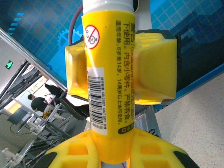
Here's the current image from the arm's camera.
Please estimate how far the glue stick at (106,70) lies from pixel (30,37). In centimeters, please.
The distance is about 78.4 centimeters.
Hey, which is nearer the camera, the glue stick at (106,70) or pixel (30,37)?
The closer one is the glue stick at (106,70).
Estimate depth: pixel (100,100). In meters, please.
Approximately 0.065 meters.
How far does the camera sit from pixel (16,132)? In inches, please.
It's 120.7 inches away.
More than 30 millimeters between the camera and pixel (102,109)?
Yes
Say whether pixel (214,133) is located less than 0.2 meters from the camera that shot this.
No
